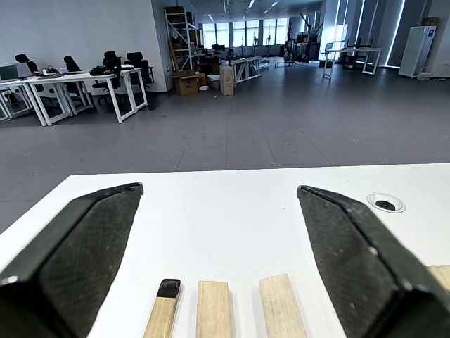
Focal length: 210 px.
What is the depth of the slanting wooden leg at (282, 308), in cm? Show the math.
Physical size ≈ 3.6 cm
Endpoints: (264, 312), (297, 305)
Apparent size = √((297 - 264)² + (312 - 305)²) = 34 px
Depth = focal length · physical size / apparent size = 210 · 3.6 / 34 = 22.2 cm
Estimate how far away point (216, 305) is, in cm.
23.5
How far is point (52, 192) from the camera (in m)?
0.47
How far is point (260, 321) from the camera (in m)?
0.24
